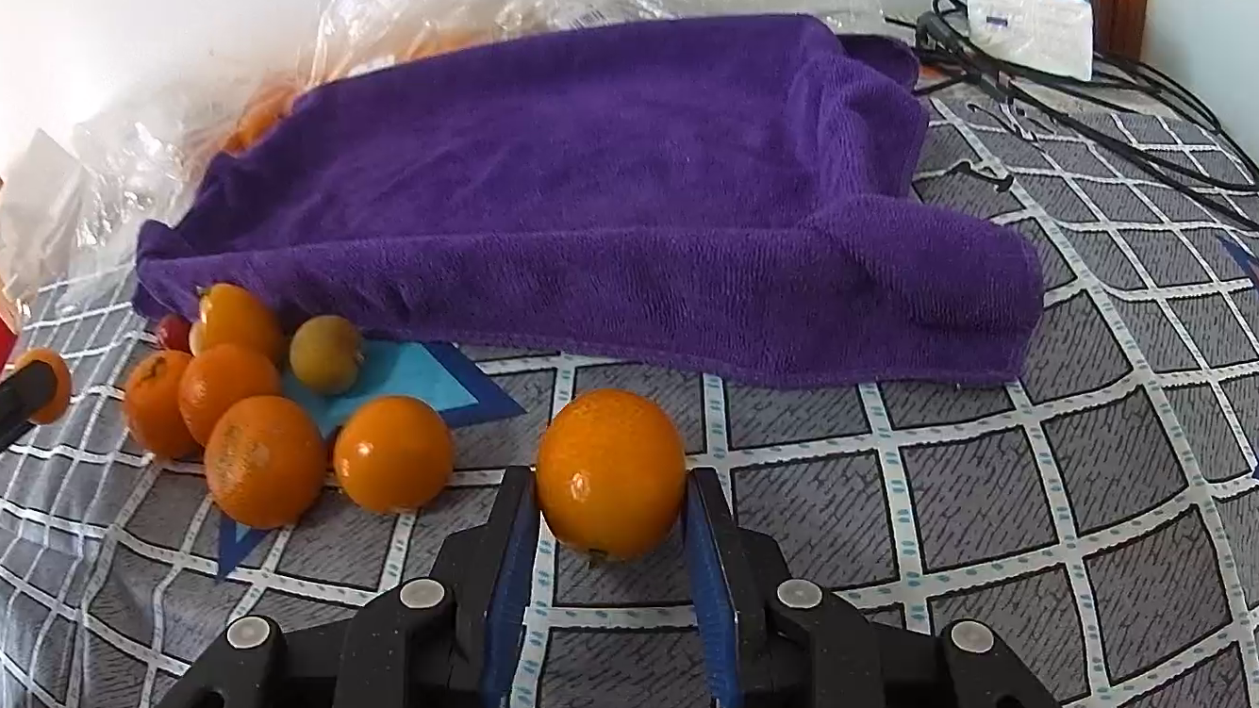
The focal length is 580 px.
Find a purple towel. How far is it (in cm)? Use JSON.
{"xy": [680, 194], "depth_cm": 21.8}
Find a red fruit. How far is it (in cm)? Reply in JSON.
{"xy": [172, 330], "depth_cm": 21.4}
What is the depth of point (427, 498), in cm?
14.3
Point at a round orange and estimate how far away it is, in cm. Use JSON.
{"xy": [611, 470], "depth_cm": 10.5}
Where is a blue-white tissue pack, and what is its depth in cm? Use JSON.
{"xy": [1031, 11], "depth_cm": 24.8}
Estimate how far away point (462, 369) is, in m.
0.183
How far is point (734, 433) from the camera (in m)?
0.146
